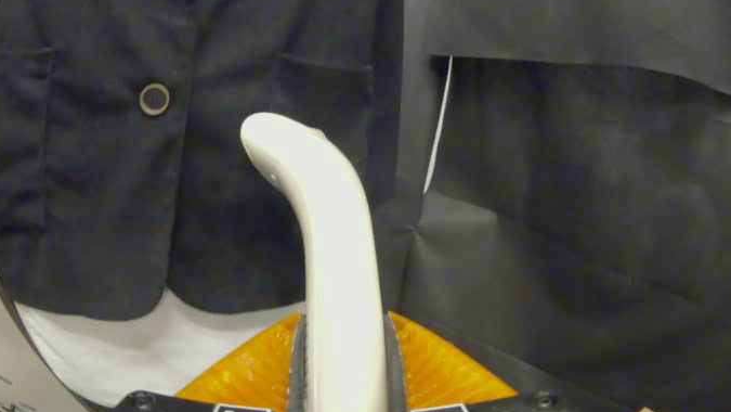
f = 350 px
How far back from the lens is the steamer handle at pixel (325, 270)? Answer in a sentence. -> The estimated depth of the steamer handle at pixel (325, 270) from the camera is 130 mm.
What's the straight distance from the spot at pixel (103, 294) over to the steamer handle at pixel (325, 270)? Answer in a sentence. -> The Euclidean distance from the spot at pixel (103, 294) to the steamer handle at pixel (325, 270) measures 219 mm.
Seen from the camera, which is farther off, the spot at pixel (431, 106) or the spot at pixel (551, 198)? Answer in a sentence. -> For the spot at pixel (431, 106) versus the spot at pixel (551, 198), the deeper object is the spot at pixel (431, 106).
Need depth of the spot at pixel (435, 22) from the camera. Answer in a sentence. -> Relative to the camera, the spot at pixel (435, 22) sits at a depth of 718 mm.
Which sits closer to the camera, the spot at pixel (57, 140) or the spot at pixel (103, 294), in this frame? Answer in a sentence. -> Looking at the spot at pixel (57, 140) and the spot at pixel (103, 294), the camera sits closer to the spot at pixel (57, 140).
Measure how far the spot at pixel (187, 262) and the spot at pixel (487, 312) are from each other. Answer in a sentence. -> As the crow flies, the spot at pixel (187, 262) to the spot at pixel (487, 312) is 770 mm.
Next, the distance between the spot at pixel (551, 198) and the spot at pixel (57, 140). Answer in a sentence. -> The distance of the spot at pixel (551, 198) from the spot at pixel (57, 140) is about 774 mm.
From this vantage point, how far off is the spot at pixel (487, 312)? Answer in a sentence. -> The distance from the camera to the spot at pixel (487, 312) is 816 mm.
